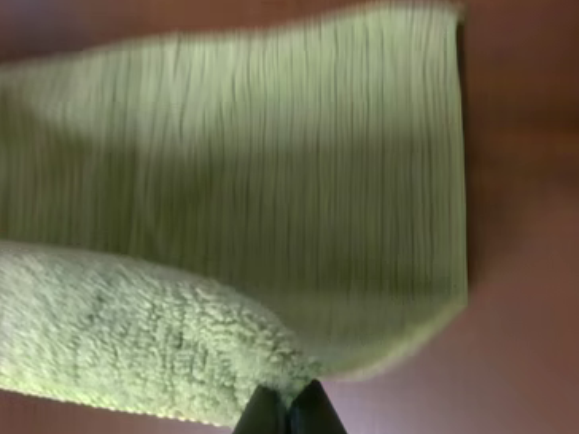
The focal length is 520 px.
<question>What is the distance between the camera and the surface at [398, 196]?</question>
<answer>approximately 22.9 cm</answer>
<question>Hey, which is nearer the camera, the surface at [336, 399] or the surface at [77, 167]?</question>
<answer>the surface at [336, 399]</answer>
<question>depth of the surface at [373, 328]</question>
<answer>approximately 22.4 cm</answer>
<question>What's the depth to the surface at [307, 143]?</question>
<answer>approximately 24.7 cm</answer>
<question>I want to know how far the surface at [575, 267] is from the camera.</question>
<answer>approximately 20.1 cm</answer>
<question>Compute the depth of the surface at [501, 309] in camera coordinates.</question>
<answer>approximately 20.9 cm</answer>
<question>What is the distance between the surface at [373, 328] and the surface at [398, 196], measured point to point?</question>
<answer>approximately 5.9 cm</answer>
